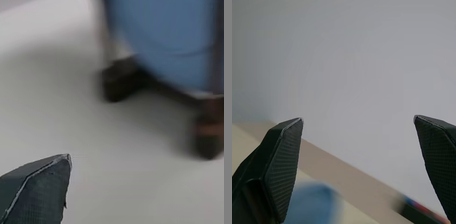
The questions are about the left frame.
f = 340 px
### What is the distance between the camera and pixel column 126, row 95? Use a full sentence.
Along the camera's viewing axis, pixel column 126, row 95 is 27.9 centimeters out.

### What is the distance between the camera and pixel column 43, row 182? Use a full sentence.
Along the camera's viewing axis, pixel column 43, row 182 is 8.4 centimeters out.

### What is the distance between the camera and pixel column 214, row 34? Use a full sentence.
Along the camera's viewing axis, pixel column 214, row 34 is 17.7 centimeters out.

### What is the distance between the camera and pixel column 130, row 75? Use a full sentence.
Along the camera's viewing axis, pixel column 130, row 75 is 27.5 centimeters out.

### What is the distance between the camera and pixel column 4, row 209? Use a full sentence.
Along the camera's viewing axis, pixel column 4, row 209 is 6.7 centimeters out.

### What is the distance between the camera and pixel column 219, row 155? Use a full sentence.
Along the camera's viewing axis, pixel column 219, row 155 is 21.2 centimeters out.

